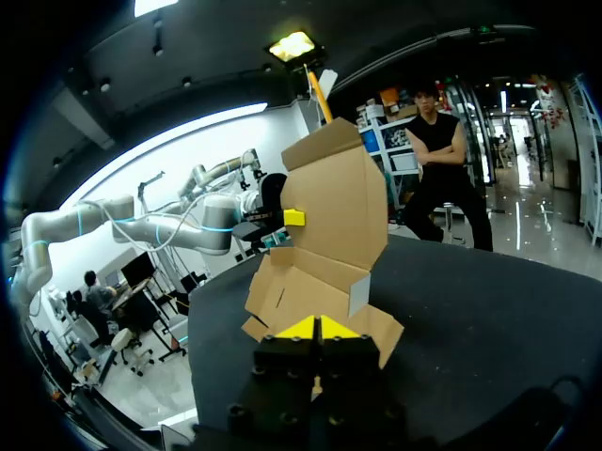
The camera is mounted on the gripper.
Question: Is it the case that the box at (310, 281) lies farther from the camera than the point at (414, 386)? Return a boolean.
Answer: True

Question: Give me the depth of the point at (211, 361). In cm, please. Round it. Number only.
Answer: 32

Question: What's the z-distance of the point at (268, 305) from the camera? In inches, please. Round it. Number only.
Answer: 15

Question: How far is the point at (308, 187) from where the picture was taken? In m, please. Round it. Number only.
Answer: 0.29

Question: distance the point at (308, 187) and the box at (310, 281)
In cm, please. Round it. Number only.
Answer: 15

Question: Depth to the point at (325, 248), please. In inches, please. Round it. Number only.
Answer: 11

